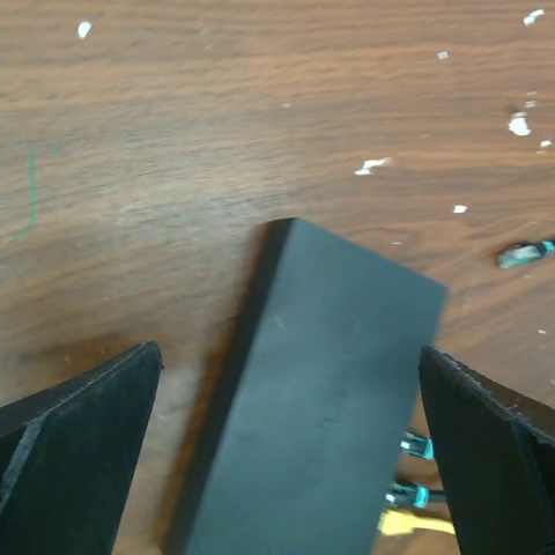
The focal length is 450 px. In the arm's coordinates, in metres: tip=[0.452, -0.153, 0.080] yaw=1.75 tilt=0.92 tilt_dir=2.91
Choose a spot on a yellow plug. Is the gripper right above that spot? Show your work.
Yellow plug: at (396, 523)
Where the gripper would land: (234, 333)
Gap right in the picture ≈ 0.091 m
Gap up in the picture ≈ -0.110 m
Picture right, in the arm's axes = (cos(yaw), sin(yaw)) = (cos(1.75), sin(1.75)) = (-0.178, 0.984)
Picture up, in the arm's axes = (-sin(yaw), cos(yaw)) = (-0.984, -0.178)
Move = gap right · picture right + gap up · picture up = 0.091 · (-0.178, 0.984) + (-0.110) · (-0.984, -0.178) = (0.092, 0.109) m
New position = tip + move = (0.452, -0.153) + (0.092, 0.109) = (0.544, -0.044) m
Length of the move = √(0.092² + 0.109²) = 0.143 m
Lined up (within 0.02 m)? 0.143 ≥ 0.02, so no
